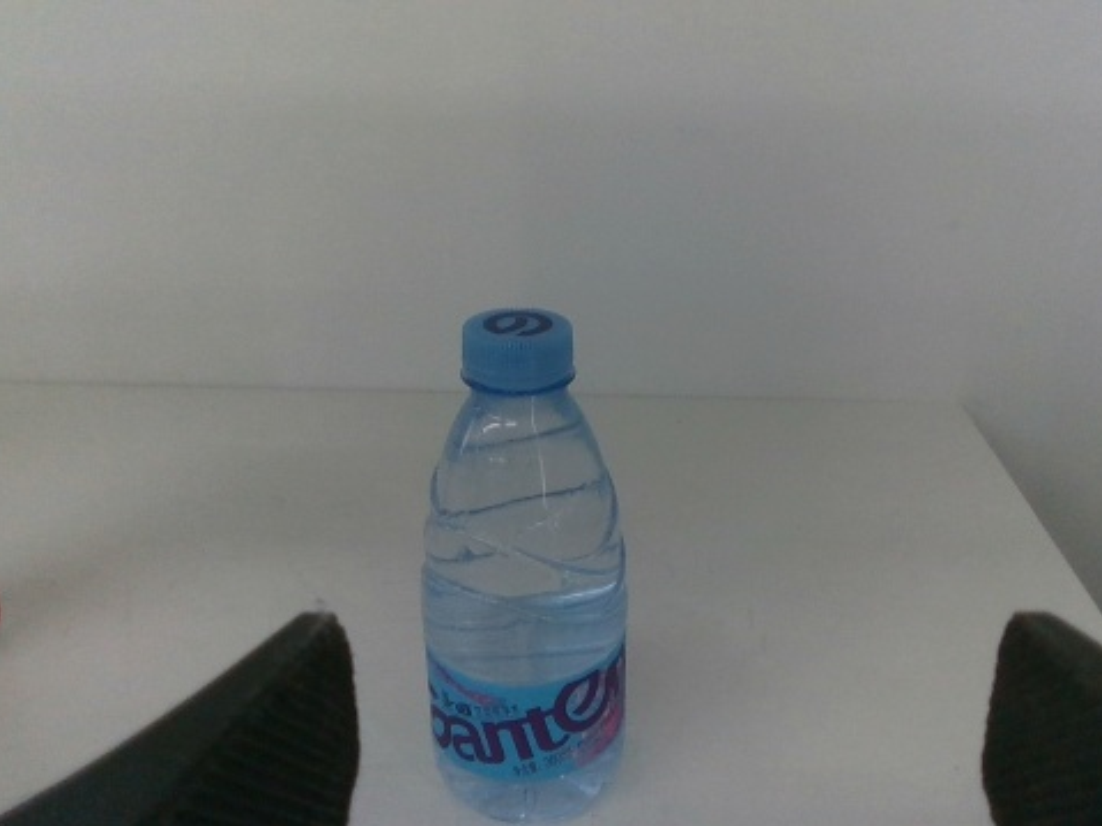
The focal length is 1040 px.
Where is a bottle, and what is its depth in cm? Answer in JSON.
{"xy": [523, 541], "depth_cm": 31.1}
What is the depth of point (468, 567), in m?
0.313
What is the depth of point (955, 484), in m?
0.584
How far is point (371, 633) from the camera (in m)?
0.437
